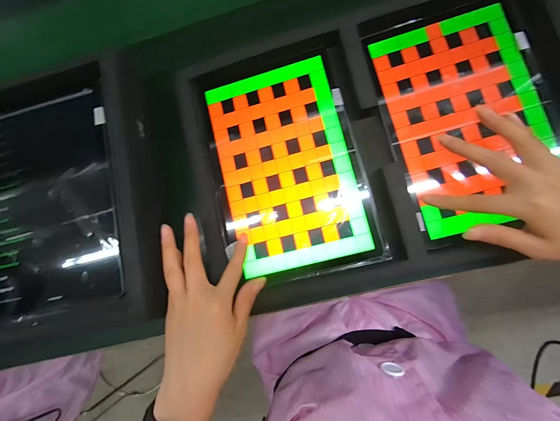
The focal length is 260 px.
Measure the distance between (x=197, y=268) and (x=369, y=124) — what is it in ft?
0.790

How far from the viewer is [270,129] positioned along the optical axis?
312 millimetres

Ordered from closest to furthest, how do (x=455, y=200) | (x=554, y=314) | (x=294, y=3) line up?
(x=455, y=200) → (x=294, y=3) → (x=554, y=314)

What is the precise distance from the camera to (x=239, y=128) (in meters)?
0.318

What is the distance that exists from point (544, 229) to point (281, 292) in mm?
243

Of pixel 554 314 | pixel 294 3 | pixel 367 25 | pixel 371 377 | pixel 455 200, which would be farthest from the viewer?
pixel 554 314

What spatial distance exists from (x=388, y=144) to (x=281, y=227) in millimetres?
150

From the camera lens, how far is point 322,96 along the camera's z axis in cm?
30.6

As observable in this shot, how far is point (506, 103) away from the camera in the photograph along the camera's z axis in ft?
0.918

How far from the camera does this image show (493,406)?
0.183m

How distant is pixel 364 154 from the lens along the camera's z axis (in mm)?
293

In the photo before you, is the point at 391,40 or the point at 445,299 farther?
the point at 445,299

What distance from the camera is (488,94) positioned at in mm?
286

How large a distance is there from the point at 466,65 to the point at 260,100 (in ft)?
0.767

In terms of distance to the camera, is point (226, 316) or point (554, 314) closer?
point (226, 316)

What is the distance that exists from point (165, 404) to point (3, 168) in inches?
13.54

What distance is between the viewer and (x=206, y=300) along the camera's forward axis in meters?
0.242

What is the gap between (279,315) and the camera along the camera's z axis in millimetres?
455

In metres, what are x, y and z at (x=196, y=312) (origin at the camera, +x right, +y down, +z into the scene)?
(-0.076, 0.093, 0.239)

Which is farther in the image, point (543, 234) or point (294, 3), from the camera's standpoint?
point (294, 3)

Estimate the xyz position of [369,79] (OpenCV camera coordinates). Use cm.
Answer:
(10.0, -14.6, 29.4)

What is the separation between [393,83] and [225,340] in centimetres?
32.5

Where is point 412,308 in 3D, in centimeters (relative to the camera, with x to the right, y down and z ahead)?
(20.4, 15.0, 40.2)
